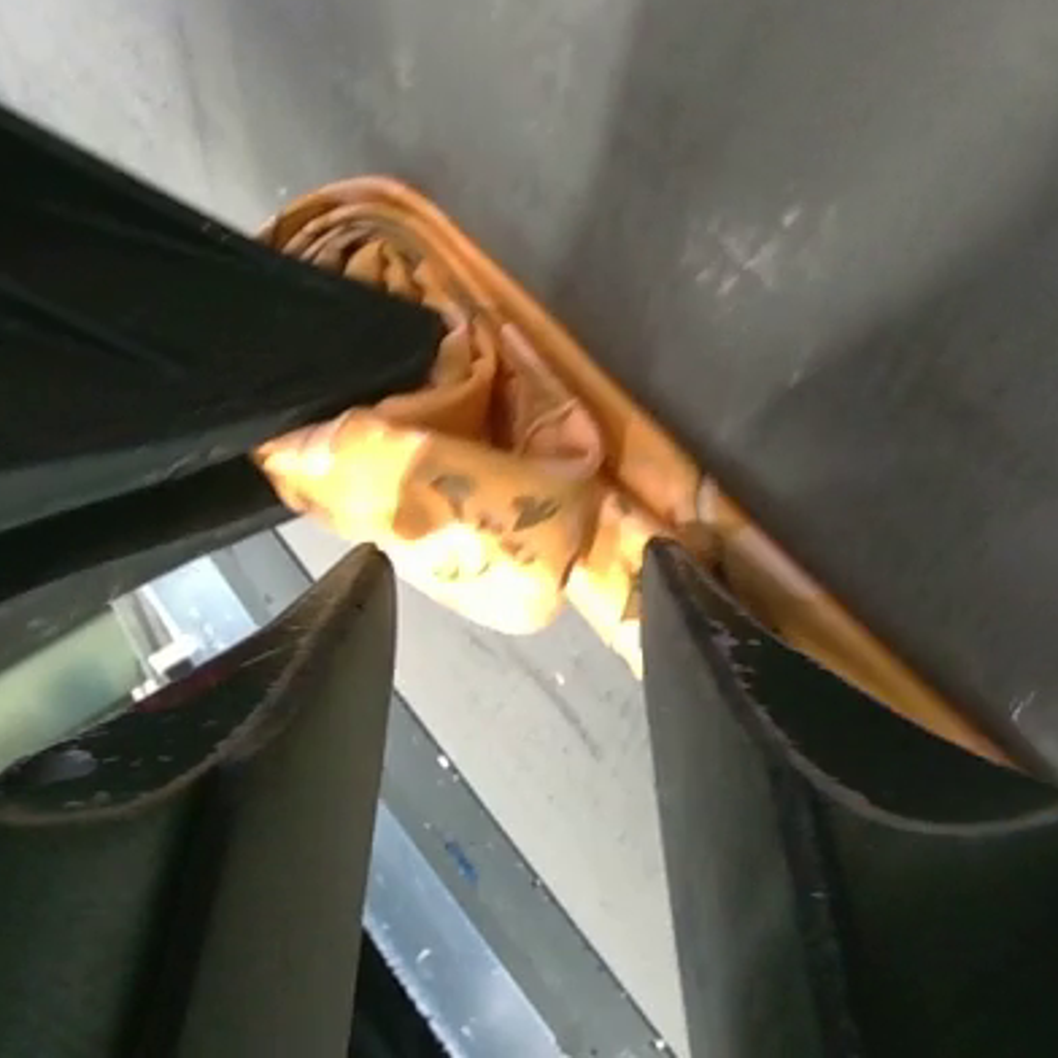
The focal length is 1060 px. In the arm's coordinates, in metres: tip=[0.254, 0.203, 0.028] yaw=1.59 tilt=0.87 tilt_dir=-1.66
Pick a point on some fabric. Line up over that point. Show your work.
Fabric: at (511, 484)
Where the gripper would land: (518, 562)
Error right in the image ≈ -0.002 m
Error up in the image ≈ 0.015 m
Image right, in the arm's axes = (cos(yaw), sin(yaw)) = (cos(1.59), sin(1.59)) = (-0.019, 1.000)
Image up, in the arm's axes = (-sin(yaw), cos(yaw)) = (-1.000, -0.019)
Move = error right · image right + error up · image up = -0.002 · (-0.019, 1.000) + 0.015 · (-1.000, -0.019) = (-0.015, -0.002) m
Goal = tip + move = (0.254, 0.203) + (-0.015, -0.002) = (0.239, 0.201) m
Length of the move = √((-0.015)² + (-0.002)²) = 0.015 m
Lined up to begin with (within 0.02 m)? 0.015 < 0.02, so yes
